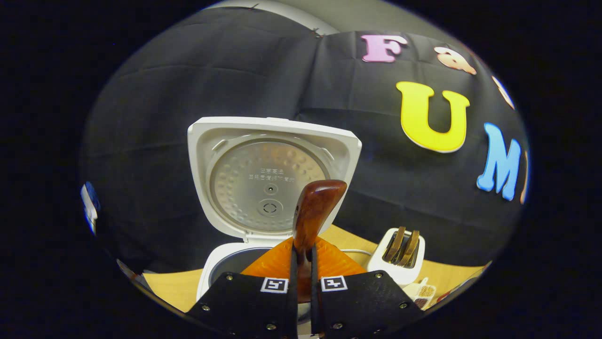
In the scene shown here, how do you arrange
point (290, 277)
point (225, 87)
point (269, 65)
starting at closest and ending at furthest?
point (290, 277), point (225, 87), point (269, 65)

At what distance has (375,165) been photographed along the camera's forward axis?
0.63m

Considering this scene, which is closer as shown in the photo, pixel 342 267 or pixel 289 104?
pixel 342 267

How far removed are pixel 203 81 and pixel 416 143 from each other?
3.414 ft

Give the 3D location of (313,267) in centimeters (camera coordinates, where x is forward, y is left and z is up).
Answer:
(8.1, -0.9, -7.2)

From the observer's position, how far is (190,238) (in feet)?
2.09

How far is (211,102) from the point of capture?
58.2 centimetres

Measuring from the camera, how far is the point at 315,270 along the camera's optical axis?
7.7 cm

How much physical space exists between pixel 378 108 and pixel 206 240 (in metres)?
1.28

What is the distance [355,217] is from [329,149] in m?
0.60

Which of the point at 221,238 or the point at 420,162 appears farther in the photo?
the point at 221,238

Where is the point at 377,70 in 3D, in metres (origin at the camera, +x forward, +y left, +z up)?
(0.553, -0.414, 0.614)

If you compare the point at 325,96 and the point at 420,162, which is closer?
the point at 420,162

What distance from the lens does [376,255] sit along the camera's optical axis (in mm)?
267

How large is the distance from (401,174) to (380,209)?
0.21 meters

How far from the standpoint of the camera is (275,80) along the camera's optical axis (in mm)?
767

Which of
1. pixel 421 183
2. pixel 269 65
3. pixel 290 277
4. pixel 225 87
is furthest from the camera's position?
pixel 269 65

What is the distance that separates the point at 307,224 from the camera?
94mm

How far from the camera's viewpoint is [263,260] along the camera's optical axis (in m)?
0.09

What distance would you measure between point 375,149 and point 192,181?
2.977 ft

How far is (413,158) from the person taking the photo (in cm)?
51.2

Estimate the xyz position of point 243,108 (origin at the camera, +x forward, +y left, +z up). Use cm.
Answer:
(71.2, 30.8, 38.3)
